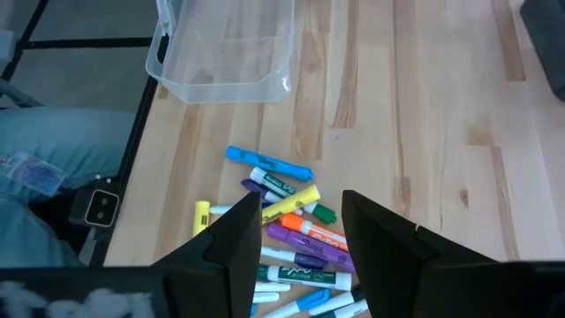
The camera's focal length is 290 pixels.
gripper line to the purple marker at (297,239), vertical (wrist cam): 6.0 inches down.
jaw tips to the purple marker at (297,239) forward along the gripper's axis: 7.2 inches.
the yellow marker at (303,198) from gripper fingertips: 8.8 inches.
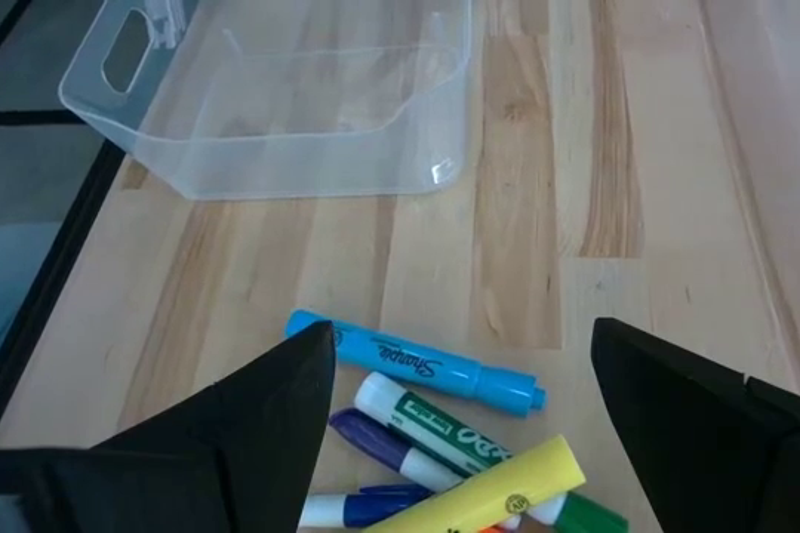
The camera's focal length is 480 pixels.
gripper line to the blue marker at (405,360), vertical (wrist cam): 2.3 inches down.
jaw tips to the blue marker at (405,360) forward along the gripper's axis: 3.4 inches.
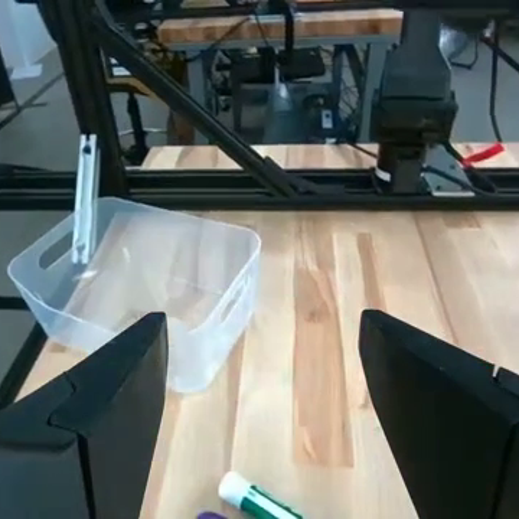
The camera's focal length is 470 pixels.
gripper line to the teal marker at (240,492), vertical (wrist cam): 7.6 inches down.
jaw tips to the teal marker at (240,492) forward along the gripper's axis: 5.3 inches.
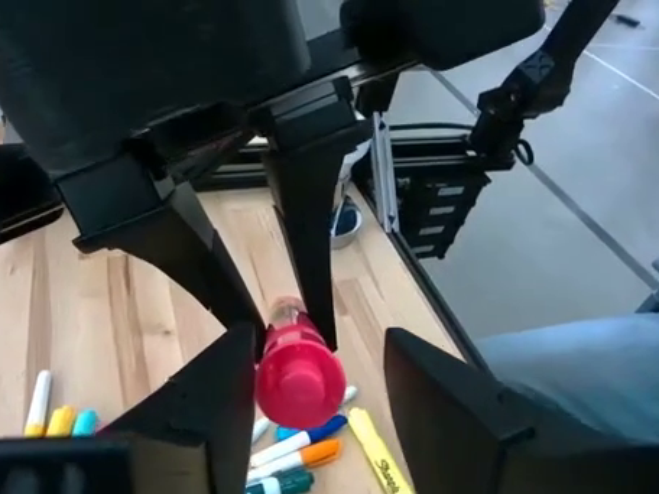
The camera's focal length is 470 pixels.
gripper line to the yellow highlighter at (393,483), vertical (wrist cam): 9.0 inches down.
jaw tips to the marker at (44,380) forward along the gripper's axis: 9.2 inches.
